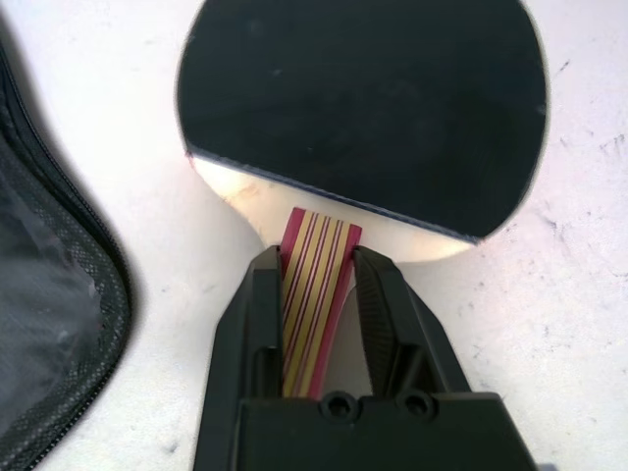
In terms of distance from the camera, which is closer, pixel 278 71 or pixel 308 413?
pixel 308 413

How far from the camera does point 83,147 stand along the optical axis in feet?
0.54

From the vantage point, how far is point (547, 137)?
7.10 inches

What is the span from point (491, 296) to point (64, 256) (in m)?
0.17

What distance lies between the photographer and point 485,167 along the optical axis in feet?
0.56

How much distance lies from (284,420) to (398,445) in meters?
0.02

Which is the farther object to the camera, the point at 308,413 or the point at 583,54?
the point at 583,54

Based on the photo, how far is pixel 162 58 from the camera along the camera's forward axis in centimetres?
17.7

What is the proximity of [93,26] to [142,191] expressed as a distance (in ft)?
0.28

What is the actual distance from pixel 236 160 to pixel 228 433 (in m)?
0.12

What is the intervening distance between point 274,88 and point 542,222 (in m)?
0.13

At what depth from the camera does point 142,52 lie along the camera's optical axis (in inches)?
6.97

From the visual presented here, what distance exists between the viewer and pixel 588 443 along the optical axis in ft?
0.47

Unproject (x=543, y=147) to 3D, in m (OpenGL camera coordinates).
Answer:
(0.109, 0.041, -0.179)

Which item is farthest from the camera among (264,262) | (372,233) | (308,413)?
(372,233)

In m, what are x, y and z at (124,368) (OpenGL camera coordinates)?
(-0.069, -0.050, -0.143)

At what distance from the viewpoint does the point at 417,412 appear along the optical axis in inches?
2.50

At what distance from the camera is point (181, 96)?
17.3 cm

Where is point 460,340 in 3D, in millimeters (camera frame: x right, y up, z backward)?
(60, -42, -153)

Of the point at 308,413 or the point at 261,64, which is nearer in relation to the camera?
the point at 308,413

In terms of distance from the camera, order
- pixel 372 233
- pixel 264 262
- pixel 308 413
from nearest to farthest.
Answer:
pixel 308 413
pixel 264 262
pixel 372 233

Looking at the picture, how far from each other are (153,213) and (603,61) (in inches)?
9.25

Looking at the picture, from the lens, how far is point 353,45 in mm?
186
